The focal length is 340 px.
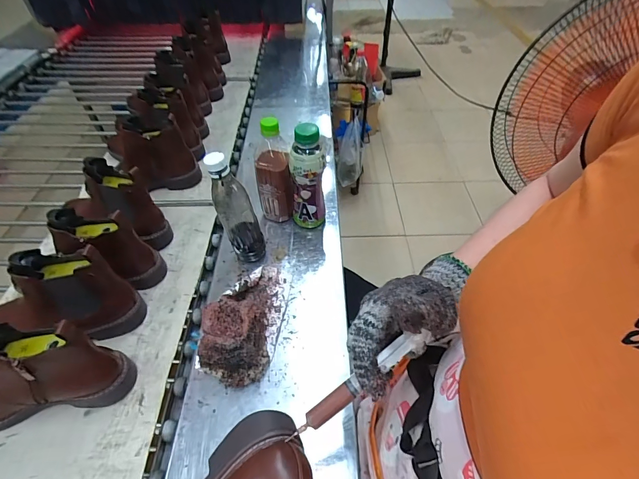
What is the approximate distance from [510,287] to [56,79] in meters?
1.56

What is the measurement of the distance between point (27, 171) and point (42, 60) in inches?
27.33

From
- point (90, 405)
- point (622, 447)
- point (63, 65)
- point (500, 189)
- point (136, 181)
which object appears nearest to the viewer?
point (622, 447)

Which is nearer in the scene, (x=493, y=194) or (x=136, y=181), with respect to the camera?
(x=136, y=181)

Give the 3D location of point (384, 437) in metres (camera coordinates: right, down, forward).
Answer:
(0.068, 0.206, 0.352)

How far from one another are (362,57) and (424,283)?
128.3 centimetres

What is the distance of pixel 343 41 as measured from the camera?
4.829 feet

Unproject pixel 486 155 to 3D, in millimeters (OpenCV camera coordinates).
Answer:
(929, -465, 1877)

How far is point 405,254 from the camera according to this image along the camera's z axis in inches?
60.61

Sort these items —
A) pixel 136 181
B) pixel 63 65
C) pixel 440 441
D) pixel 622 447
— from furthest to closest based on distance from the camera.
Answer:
1. pixel 63 65
2. pixel 136 181
3. pixel 440 441
4. pixel 622 447

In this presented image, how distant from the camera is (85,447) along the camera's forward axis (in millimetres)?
445

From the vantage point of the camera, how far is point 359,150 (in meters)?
1.56

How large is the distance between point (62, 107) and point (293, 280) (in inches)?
40.50

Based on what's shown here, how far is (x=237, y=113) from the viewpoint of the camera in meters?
1.03

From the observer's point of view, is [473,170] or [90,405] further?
[473,170]

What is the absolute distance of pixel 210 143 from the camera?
927mm

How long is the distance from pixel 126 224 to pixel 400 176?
1.59m

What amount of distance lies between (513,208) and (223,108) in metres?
0.90

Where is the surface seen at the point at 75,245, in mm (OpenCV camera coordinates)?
(-366, 9, 507)

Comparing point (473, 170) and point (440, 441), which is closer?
point (440, 441)

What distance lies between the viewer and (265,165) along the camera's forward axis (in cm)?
58.2

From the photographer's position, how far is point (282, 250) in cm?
63.3

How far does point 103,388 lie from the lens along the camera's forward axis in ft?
1.50
